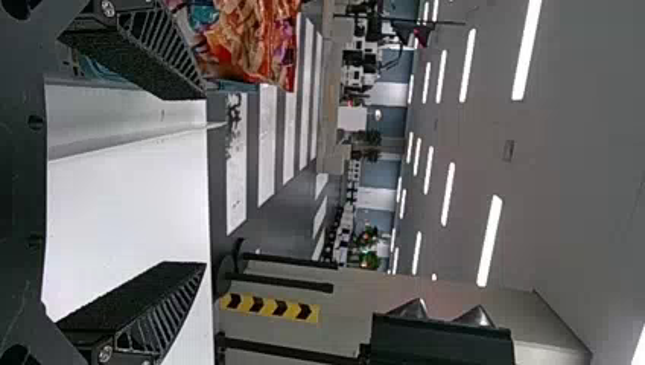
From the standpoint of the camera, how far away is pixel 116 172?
1.396ft

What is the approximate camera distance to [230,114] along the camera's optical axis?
8.168 ft

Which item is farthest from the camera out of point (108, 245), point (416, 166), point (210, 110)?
point (416, 166)

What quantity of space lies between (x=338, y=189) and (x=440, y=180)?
17.951ft

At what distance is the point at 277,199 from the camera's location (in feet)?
13.374

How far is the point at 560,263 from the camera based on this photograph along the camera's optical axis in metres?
2.668

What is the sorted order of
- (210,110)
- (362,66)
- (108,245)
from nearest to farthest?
(108,245) → (210,110) → (362,66)

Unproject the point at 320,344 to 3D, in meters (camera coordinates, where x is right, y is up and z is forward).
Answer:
(-0.019, -1.257, 2.521)

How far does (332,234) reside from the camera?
10120mm

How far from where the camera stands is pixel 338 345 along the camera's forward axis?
8.236ft

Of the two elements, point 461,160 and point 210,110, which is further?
point 461,160

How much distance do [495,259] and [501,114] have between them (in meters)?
1.830

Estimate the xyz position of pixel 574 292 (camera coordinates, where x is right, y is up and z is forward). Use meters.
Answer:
(1.901, -0.847, 2.470)

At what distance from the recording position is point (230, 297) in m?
2.621

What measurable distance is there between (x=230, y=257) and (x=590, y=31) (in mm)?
3386

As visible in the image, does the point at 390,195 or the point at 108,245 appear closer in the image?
the point at 108,245

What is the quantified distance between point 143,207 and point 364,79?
927.6 centimetres

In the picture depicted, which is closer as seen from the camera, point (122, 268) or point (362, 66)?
point (122, 268)

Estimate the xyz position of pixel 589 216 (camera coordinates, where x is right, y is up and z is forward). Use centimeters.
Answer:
(195.0, -26.2, 238.8)

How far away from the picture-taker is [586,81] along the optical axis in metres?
2.577

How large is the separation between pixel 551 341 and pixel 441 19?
822.3 cm

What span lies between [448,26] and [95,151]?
902.2 centimetres

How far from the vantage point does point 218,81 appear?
1.180 feet
